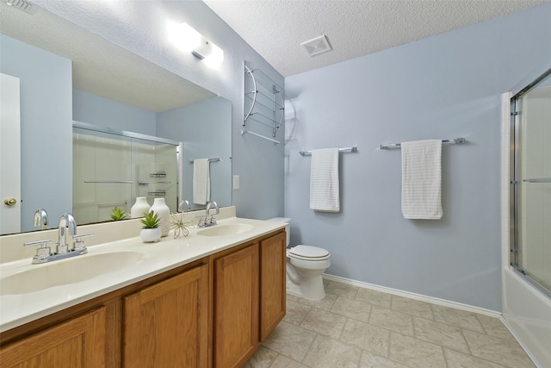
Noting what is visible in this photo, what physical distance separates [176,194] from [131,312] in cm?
84

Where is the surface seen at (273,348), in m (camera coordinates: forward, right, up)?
(1.37, -0.01, -1.07)

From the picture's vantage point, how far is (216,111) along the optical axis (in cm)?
169

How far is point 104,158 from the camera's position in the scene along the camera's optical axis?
1.04 m

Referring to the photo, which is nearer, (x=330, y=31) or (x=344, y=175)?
(x=330, y=31)

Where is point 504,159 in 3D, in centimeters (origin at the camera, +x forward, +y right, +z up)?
(166, 181, 20)

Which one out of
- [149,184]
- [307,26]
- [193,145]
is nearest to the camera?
[149,184]

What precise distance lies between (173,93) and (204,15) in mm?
715

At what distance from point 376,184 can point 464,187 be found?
0.68m

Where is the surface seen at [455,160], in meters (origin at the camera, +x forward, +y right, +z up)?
(1.84, 1.58, 0.20)

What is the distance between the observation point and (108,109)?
1.07 meters

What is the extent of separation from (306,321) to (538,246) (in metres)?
1.73

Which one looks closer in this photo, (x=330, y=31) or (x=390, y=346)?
(x=390, y=346)

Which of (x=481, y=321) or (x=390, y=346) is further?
(x=481, y=321)

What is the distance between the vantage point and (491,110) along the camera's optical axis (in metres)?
1.72

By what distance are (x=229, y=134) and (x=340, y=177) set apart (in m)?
1.27

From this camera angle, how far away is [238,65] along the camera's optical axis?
1894 millimetres

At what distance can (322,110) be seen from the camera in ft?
7.86

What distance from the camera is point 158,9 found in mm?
1266

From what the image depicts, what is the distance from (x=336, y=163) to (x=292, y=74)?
1.23 metres

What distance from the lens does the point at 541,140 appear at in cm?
144

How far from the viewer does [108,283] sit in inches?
24.0

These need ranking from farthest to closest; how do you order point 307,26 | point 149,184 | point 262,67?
1. point 262,67
2. point 307,26
3. point 149,184
